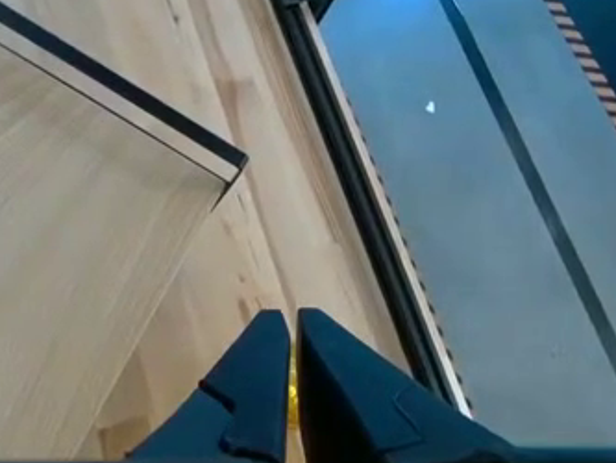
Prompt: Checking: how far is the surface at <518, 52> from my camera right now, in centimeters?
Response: 223.8 centimeters.

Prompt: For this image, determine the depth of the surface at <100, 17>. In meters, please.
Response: 0.543 meters.

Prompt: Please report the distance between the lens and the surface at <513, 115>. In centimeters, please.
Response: 210.0 centimeters.

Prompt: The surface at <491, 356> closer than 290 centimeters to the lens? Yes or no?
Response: Yes.

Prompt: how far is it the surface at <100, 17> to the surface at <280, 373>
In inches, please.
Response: 21.6 inches.

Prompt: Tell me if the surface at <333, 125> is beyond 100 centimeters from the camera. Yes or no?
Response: No.

